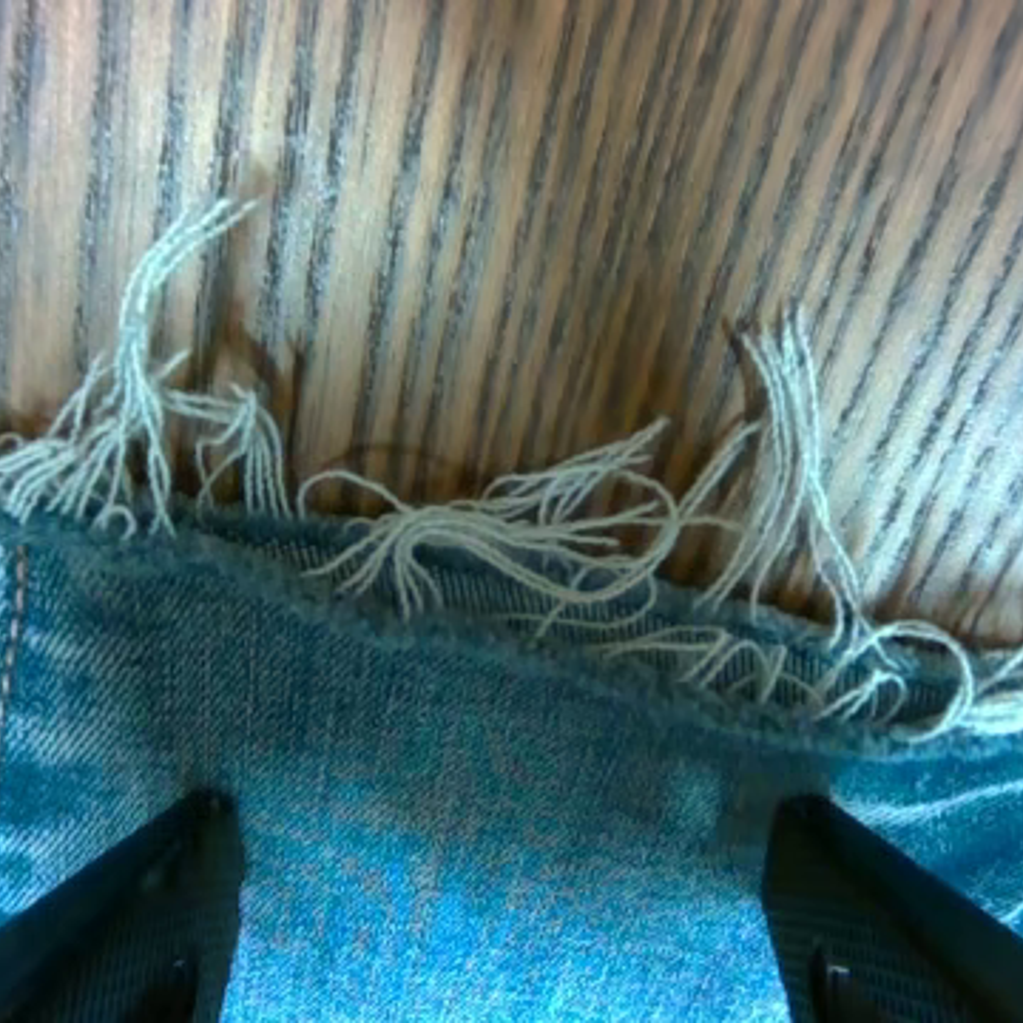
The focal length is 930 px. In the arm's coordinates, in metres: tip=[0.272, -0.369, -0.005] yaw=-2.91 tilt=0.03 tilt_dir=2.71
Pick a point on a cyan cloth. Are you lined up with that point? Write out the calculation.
Cyan cloth: at (507, 797)
Where the gripper would land: (501, 842)
Gap right in the picture ≈ 0.000 m
Gap up in the picture ≈ 0.006 m
Picture right, in the arm's axes = (cos(yaw), sin(yaw)) = (cos(-2.91), sin(-2.91)) = (-0.973, -0.230)
Picture up, in the arm's axes = (-sin(yaw), cos(yaw)) = (0.230, -0.973)
Move = gap right · picture right + gap up · picture up = 0.000 · (-0.973, -0.230) + 0.006 · (0.230, -0.973) = (0.001, -0.006) m
Goal = tip + move = (0.272, -0.369) + (0.001, -0.006) = (0.273, -0.375) m
Length of the move = √(0.001² + (-0.006)²) = 0.006 m
Lined up (within 0.02 m)? 0.006 < 0.02, so yes
